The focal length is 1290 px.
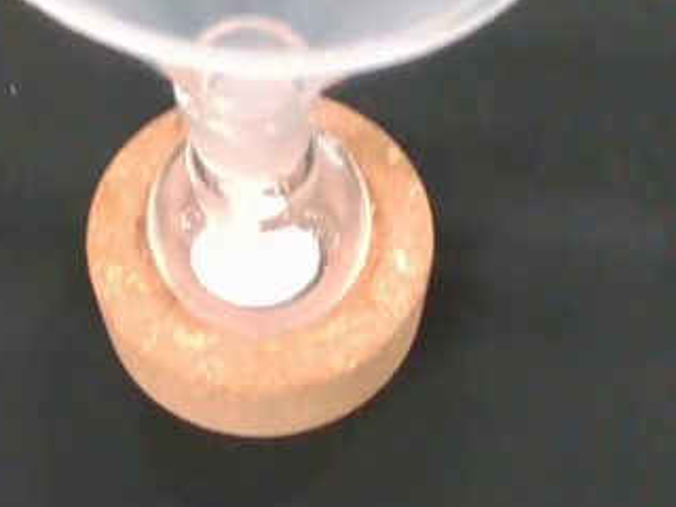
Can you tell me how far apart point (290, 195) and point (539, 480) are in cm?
8.8

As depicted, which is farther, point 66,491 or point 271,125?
point 66,491

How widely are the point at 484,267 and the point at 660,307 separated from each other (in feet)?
0.141

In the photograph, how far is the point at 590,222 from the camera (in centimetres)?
33.0

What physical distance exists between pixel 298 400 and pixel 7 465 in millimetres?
71

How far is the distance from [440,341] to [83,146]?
4.18 inches

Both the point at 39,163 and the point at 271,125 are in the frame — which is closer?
the point at 271,125

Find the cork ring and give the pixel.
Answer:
(263, 362)

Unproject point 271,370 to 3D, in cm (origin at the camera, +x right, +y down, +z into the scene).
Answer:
(-1.5, 2.6, 28.3)

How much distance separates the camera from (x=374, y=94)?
0.347 meters

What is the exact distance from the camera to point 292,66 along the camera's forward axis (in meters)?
0.177

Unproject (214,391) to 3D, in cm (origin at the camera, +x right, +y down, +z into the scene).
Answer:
(-2.7, 3.1, 28.5)

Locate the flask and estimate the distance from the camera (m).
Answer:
[258, 233], 0.285 m

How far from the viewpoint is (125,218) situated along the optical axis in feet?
0.971

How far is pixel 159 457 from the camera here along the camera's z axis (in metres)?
0.297

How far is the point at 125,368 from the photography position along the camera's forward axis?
307 mm

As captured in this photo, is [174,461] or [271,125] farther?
[174,461]

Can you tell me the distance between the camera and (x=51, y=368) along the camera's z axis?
307 mm

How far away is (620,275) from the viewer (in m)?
0.323
